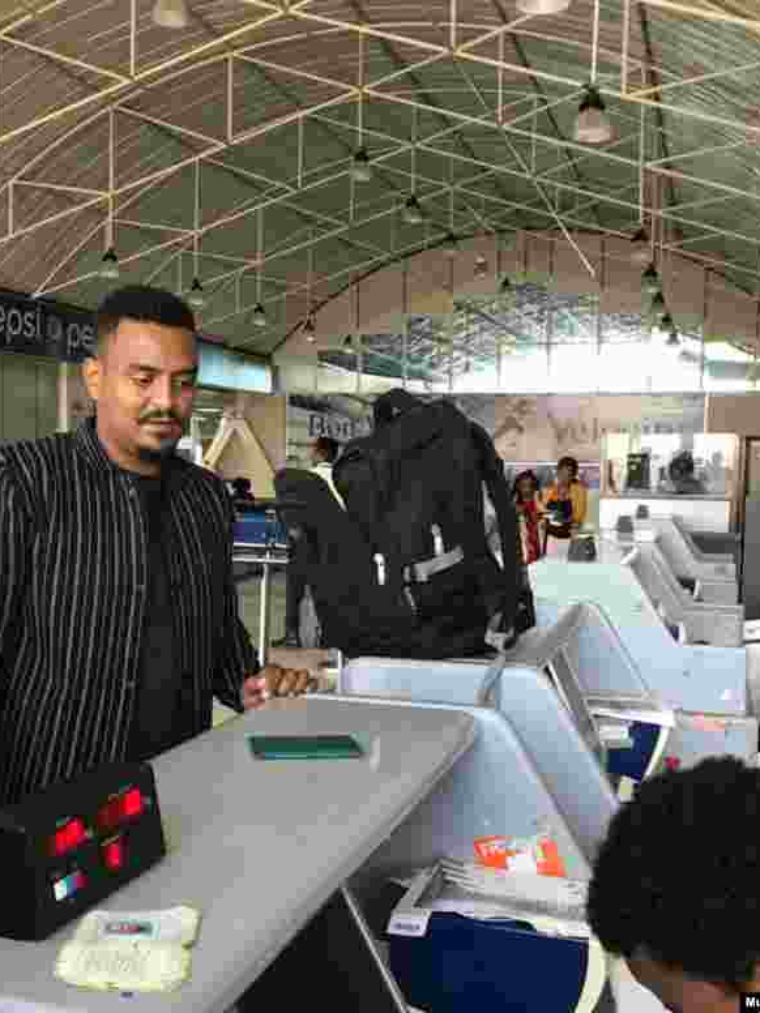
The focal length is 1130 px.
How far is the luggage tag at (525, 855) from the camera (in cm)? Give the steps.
Edge pixels: (473, 856), (563, 857)
Real span ≈ 15.0 cm
Span in the image = √((563 - 473)² + (857 - 856)²) = 90 px
Depth = focal length · real span / span in the image = 1130 · 15.0 / 90 = 188.3 cm
